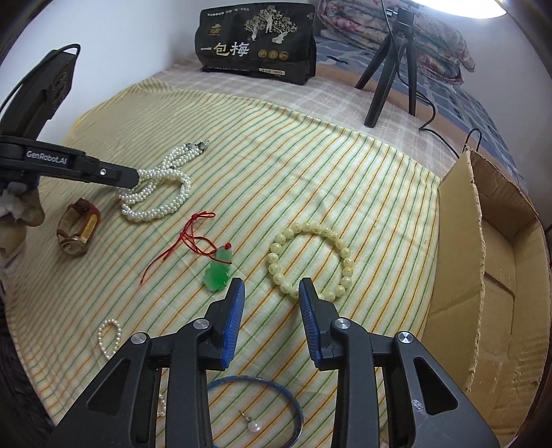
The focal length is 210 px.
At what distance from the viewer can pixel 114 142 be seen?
0.713 feet

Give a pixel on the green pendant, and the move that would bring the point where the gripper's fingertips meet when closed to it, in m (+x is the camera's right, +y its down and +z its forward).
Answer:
[217,272], offset (-0.038, -0.007, 0.010)

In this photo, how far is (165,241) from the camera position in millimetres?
151

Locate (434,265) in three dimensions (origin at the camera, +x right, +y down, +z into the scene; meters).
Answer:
(0.138, 0.030, 0.139)

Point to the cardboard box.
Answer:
(500, 276)

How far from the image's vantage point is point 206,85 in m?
0.29

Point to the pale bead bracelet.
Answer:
[311, 258]

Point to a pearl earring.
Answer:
(254,426)

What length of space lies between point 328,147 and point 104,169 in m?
0.21

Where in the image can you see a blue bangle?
(262, 407)

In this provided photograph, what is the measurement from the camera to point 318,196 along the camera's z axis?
0.17 m

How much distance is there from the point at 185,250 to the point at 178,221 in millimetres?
28

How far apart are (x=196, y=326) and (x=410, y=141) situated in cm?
31.0

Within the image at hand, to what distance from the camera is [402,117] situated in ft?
0.85

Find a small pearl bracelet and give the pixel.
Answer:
(109,336)

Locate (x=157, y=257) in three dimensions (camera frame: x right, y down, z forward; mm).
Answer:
(-86, 21, 144)

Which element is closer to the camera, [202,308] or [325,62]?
[202,308]

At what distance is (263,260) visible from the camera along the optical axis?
14.5 centimetres

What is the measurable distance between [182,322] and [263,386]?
67 mm

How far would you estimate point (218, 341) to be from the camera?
0.07m

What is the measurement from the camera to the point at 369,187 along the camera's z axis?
17.8cm

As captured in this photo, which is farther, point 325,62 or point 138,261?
point 325,62

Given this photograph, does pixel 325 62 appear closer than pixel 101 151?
No
